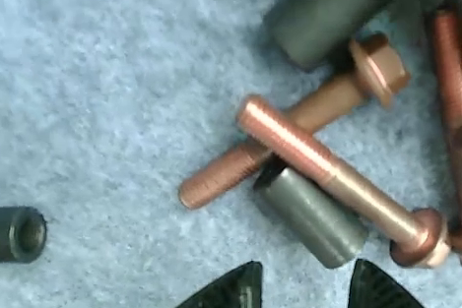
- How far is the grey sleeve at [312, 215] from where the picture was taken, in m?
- The grey sleeve at [312, 215] has a depth from the camera of 0.123m.
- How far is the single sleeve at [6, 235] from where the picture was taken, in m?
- The single sleeve at [6, 235] has a depth from the camera of 0.129m.
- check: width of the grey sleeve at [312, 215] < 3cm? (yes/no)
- Yes.
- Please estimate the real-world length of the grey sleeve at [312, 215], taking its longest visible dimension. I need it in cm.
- The overall length of the grey sleeve at [312, 215] works out to 3.7cm.
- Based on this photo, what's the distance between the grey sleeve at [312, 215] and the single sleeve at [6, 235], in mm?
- Between the grey sleeve at [312, 215] and the single sleeve at [6, 235], the distance is 89mm.
